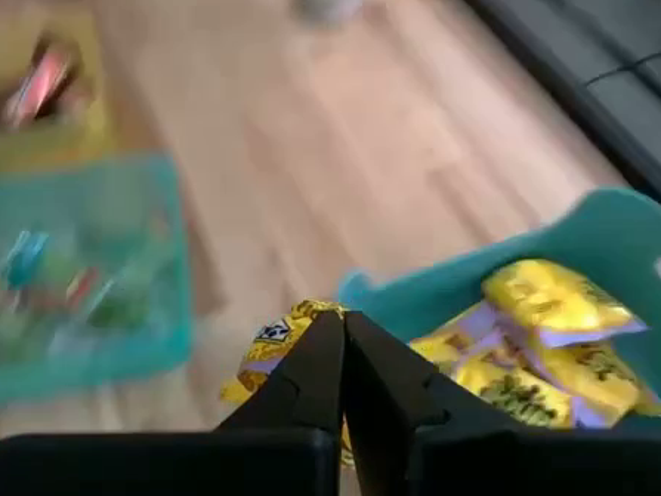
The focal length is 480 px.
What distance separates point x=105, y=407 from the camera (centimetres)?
About 27.9 cm from the camera.

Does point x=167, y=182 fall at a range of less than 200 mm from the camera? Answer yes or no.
no

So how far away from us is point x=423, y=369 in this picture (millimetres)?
It's about 76 mm away.

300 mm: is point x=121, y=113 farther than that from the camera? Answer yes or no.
yes

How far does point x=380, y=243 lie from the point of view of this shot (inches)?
Roughly 13.9 in from the viewpoint.

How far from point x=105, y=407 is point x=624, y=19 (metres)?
2.226 m

